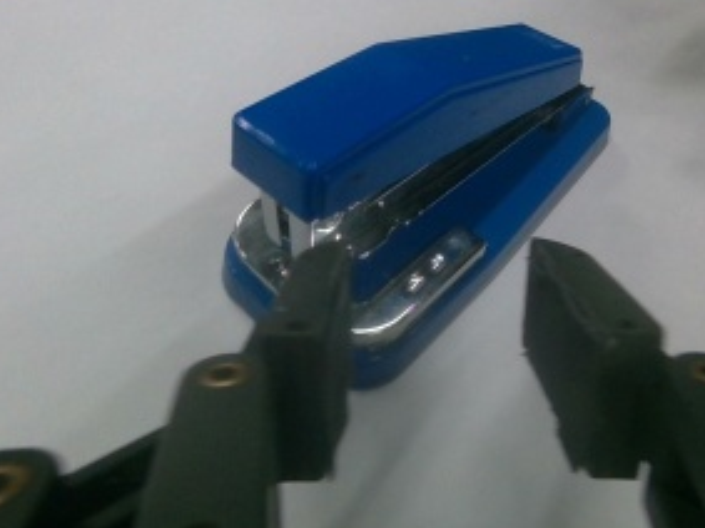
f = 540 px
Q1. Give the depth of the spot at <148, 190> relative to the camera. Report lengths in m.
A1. 0.168

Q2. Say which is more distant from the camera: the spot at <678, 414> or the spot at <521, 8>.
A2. spot at <521, 8>

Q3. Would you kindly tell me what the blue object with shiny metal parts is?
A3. A stapler

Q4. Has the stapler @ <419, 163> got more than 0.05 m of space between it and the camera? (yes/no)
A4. yes

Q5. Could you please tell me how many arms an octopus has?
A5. Eight arms

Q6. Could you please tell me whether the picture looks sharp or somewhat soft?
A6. The picture looks somewhat soft and grainy, with the gripper fingers in the foreground a little blurred.

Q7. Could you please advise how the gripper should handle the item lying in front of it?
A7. Please grip it gently across its sides and avoid pressing down on the top, so that it doesn't eject a staple.

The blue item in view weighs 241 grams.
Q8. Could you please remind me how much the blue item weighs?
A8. The blue item weighs 241 grams.

